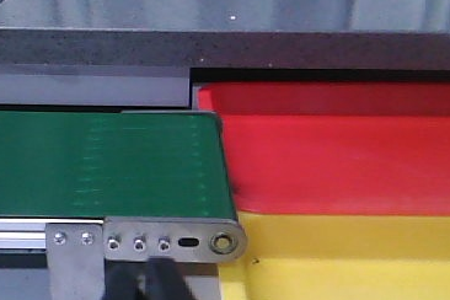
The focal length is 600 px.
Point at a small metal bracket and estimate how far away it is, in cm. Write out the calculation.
Location: (75, 244)
Edge pixels: (49, 269), (103, 269)
Size in the image = 103 - 49 = 54 px
Real size ≈ 3.2 cm
Distance = focal length * real size / size in the image = 600 * 3.2 / 54 = 35.6 cm
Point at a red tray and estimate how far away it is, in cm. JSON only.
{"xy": [310, 148], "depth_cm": 56.5}
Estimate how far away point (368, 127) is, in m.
0.605
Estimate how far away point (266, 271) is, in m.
0.405
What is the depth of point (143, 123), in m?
0.462
